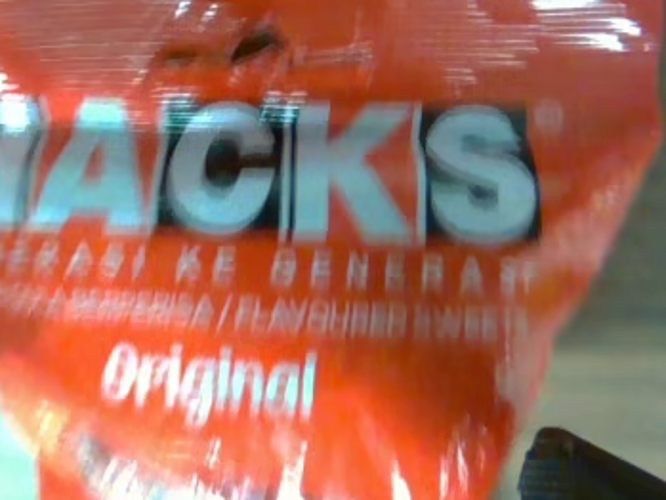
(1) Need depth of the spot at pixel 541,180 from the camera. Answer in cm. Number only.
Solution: 9.5
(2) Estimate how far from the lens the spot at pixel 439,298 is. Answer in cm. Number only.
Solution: 9.2
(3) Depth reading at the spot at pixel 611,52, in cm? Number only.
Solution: 9.7
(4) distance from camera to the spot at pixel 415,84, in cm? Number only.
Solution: 9.4
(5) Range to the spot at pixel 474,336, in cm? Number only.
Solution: 9.3
